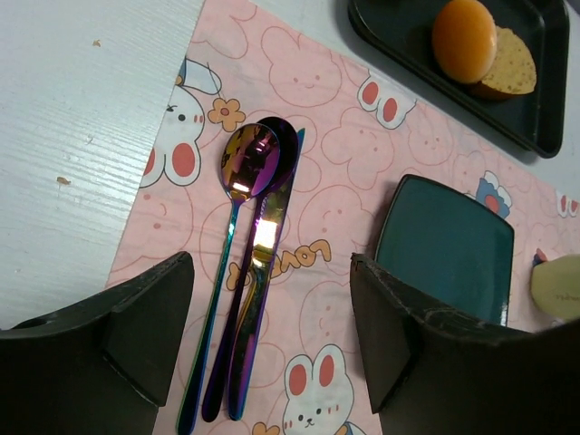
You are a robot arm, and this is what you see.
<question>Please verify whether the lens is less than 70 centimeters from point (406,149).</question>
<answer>yes</answer>
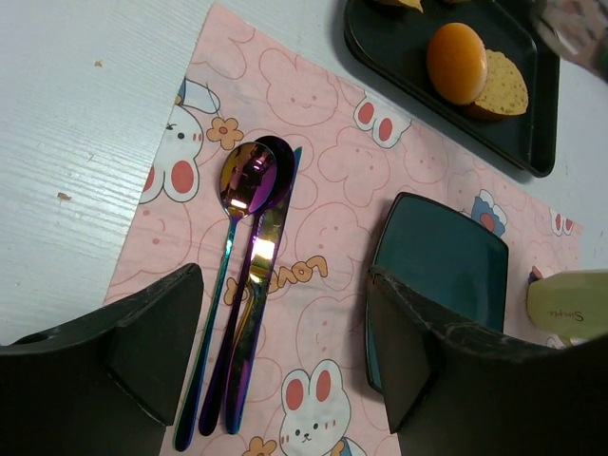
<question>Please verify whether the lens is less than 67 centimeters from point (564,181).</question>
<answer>yes</answer>
